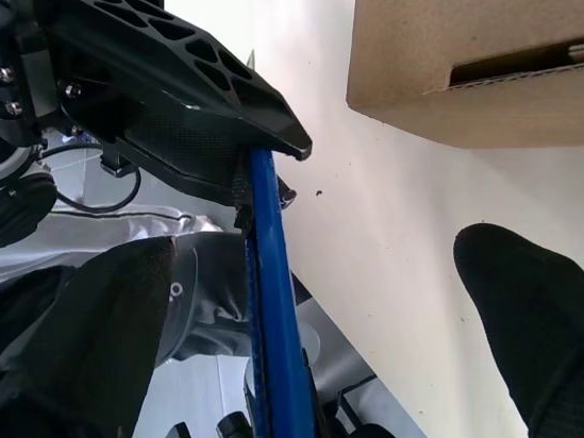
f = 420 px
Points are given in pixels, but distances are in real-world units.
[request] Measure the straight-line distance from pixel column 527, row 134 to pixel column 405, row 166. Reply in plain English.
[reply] Just about 64 millimetres.
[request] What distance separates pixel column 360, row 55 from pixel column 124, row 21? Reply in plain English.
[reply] I'd say 61 millimetres.
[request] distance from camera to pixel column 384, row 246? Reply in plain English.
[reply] 195 millimetres or so.
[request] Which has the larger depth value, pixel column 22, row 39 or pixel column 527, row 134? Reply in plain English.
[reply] My answer is pixel column 527, row 134.
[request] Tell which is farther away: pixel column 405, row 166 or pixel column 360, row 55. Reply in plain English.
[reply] Looks like pixel column 405, row 166.
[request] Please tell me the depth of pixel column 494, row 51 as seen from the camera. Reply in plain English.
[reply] 88 millimetres from the camera.
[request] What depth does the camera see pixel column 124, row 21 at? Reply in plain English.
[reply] It's 98 millimetres away.
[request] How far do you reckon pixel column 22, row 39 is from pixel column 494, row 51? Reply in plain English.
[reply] The distance is about 109 millimetres.
